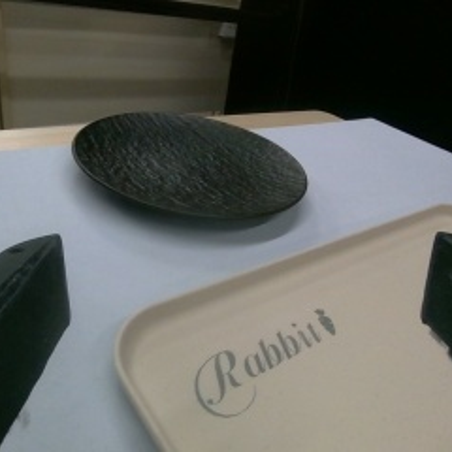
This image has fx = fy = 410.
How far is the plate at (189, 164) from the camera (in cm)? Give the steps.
True size: about 20.2 cm
Edges: (75, 142), (305, 188)
Size in pixels = sqrt((305 - 75)^2 + (188 - 142)^2) = 235 px
Distance from the camera = focal length * true size / size in pixels = 410 * 20.2 / 235 = 35.2 cm
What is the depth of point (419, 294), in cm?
28.6
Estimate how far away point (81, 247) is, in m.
0.269
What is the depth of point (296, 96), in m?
1.553
